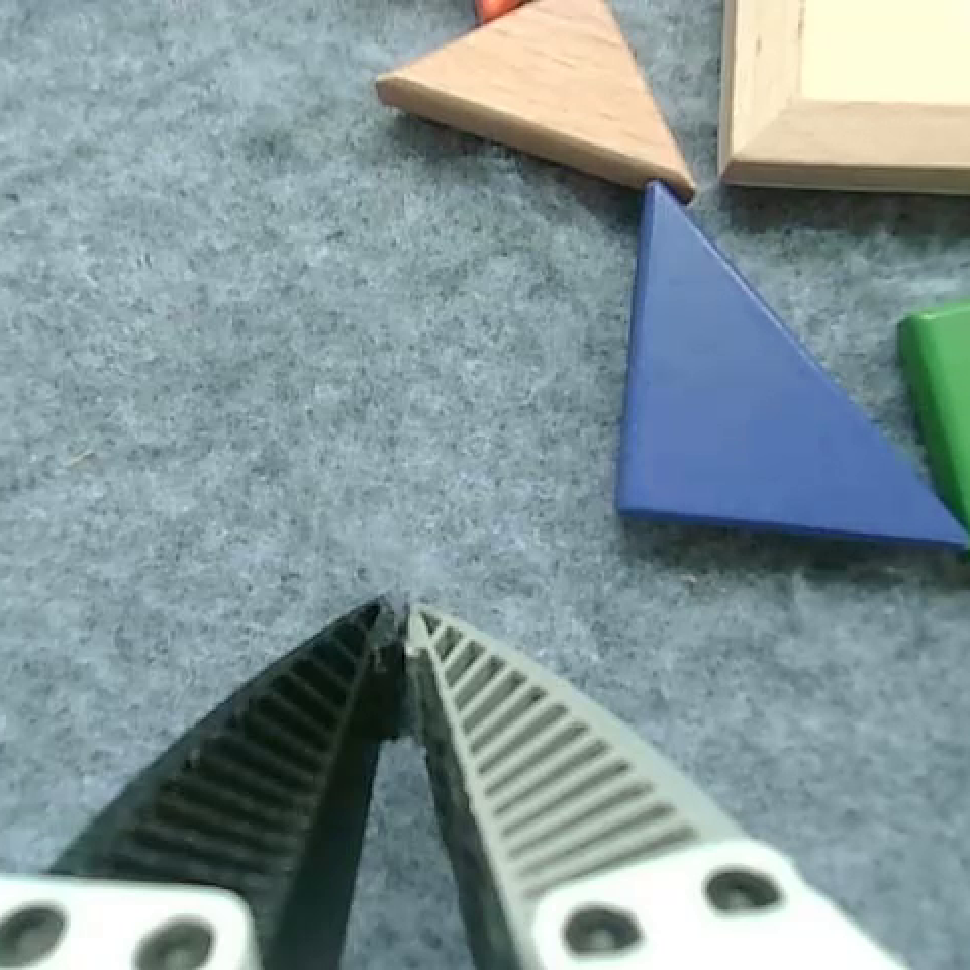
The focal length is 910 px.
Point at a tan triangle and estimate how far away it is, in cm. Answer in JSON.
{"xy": [546, 81], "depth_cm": 12.7}
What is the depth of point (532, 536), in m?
0.133
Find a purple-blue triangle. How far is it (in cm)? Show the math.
Pixel: (738, 435)
Opposite edges: (639, 514), (813, 360)
Span in pixels = sqrt((813 - 639)**2 + (514 - 360)**2) = 232 px
Physical span ~ 3.1 cm
Distance = focal length * physical span / span in pixels = 910 * 3.1 / 232 = 12.2 cm
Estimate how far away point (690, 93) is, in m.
0.136
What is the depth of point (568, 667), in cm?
13.1
